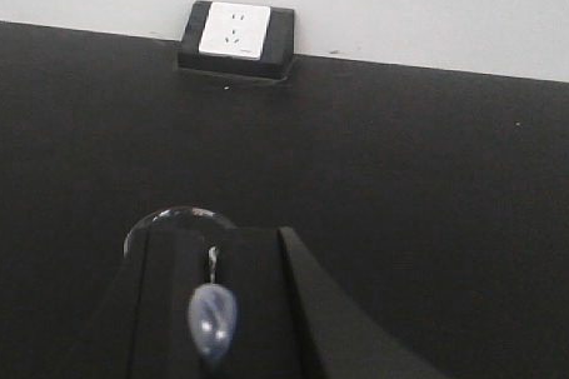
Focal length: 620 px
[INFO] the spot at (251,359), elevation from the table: 29 cm
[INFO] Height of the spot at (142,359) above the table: 29 cm
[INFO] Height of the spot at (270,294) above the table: 29 cm
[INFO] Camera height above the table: 36 cm
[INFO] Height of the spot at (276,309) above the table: 29 cm
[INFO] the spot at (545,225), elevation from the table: 0 cm
